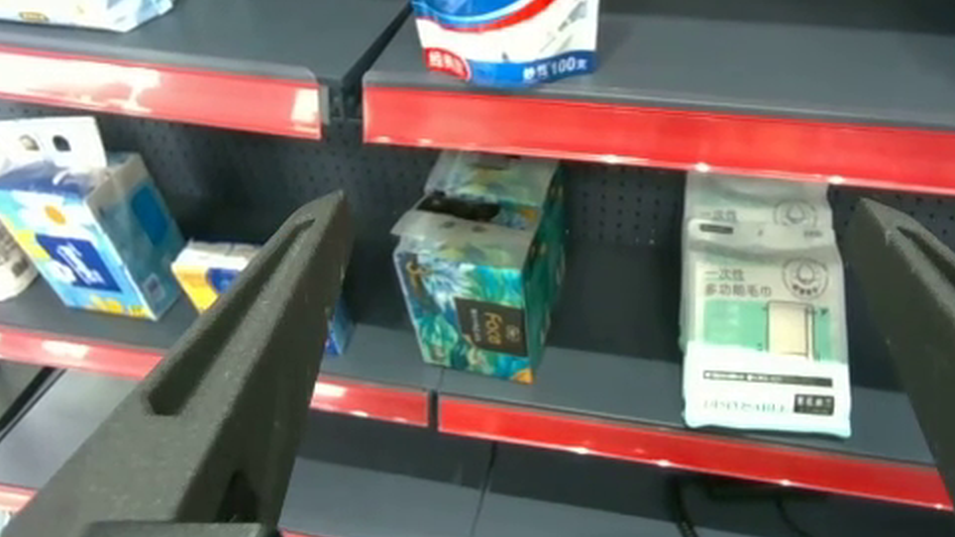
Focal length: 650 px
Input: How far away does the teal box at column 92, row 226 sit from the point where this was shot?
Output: 690 mm
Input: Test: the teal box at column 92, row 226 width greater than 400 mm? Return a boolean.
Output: false
